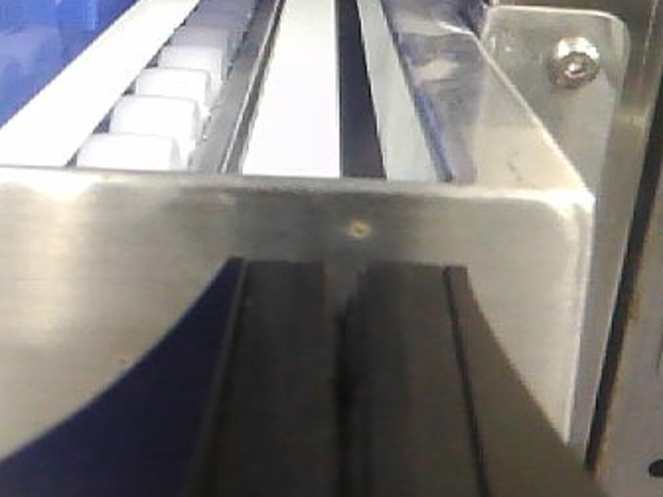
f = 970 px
What's the distance to the point at [650, 146] from the camera position in inches? Answer: 11.2 in
am i right that the point at [85, 10] is further from camera than the point at [431, 496]
Answer yes or no. Answer: Yes
If I'm looking through this camera, how far away is the point at [20, 40] in inches? Answer: 9.3 in
From this vantage point, how far off is the point at [660, 194] in inches? Answer: 11.4 in
